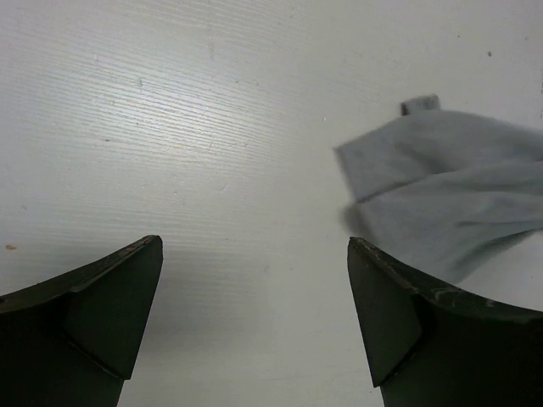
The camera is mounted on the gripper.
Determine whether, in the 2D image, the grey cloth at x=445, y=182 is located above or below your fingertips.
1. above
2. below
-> 1
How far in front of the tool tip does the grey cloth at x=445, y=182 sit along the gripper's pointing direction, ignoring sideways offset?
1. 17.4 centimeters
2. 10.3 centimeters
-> 1
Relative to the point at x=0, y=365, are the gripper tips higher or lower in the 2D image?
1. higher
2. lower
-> 1
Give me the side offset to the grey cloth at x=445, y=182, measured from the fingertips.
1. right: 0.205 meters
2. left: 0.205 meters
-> 1
